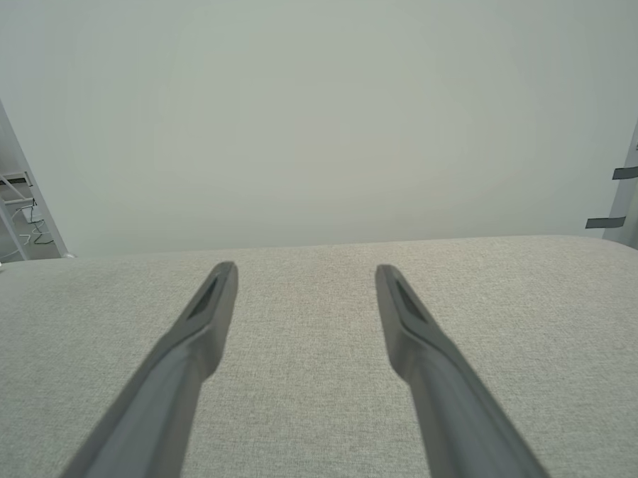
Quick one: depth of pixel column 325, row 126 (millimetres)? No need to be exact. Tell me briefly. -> The depth is 624 mm.
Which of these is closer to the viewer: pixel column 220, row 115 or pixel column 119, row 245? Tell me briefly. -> Going with pixel column 220, row 115.
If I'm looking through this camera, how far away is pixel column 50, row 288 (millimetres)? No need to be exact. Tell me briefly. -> Somewhere near 425 mm.
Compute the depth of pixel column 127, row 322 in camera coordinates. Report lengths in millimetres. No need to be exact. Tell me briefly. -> The depth is 344 mm.
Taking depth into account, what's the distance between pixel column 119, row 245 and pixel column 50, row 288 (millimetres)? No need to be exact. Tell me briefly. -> Straight line: 386 mm.
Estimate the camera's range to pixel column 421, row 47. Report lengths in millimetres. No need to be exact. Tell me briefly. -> Pixel column 421, row 47 sits about 556 mm away.
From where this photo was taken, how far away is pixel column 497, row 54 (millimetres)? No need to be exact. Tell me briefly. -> The camera is 553 mm from pixel column 497, row 54.
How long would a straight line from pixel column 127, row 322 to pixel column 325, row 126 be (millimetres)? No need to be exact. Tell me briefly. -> About 452 mm apart.
